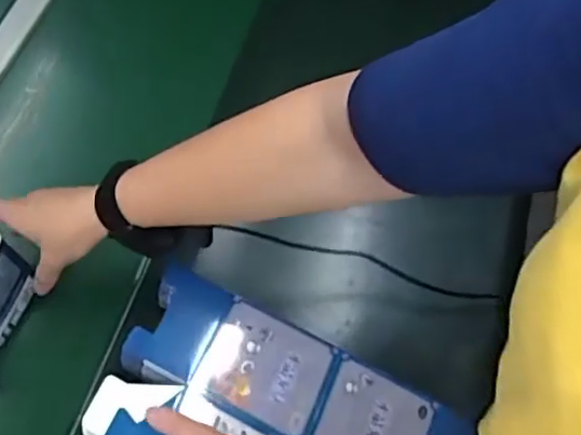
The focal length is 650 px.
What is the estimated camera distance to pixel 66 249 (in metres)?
0.492

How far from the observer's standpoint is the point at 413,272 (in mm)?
598

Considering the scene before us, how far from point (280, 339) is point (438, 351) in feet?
0.587

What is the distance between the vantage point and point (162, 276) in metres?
0.529

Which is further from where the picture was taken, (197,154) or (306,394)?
(306,394)

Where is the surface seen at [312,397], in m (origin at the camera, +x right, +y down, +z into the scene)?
(0.012, 0.130, 0.512)

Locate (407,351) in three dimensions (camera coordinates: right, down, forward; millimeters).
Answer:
(100, 118, 640)

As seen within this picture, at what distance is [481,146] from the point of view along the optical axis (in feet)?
1.074

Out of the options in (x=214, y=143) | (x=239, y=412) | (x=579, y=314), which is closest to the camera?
(x=579, y=314)

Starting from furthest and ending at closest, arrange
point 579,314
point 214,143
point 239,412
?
point 239,412, point 214,143, point 579,314

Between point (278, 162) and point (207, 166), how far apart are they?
58 millimetres

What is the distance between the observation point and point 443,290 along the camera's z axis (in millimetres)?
602

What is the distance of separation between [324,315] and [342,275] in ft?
0.138

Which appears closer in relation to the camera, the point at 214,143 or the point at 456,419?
the point at 214,143

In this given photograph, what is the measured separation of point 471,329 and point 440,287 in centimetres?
5.7

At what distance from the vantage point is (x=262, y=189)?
42.9cm

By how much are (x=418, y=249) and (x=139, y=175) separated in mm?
257

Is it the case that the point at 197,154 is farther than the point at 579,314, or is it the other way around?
the point at 197,154

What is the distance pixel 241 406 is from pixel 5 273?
0.217 metres

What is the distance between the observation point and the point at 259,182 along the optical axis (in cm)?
42.7

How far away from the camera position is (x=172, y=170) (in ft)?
1.494

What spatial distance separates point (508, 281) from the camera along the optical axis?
0.605 metres

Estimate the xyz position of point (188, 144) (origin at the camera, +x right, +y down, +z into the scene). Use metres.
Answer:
(-0.072, -0.051, 0.453)
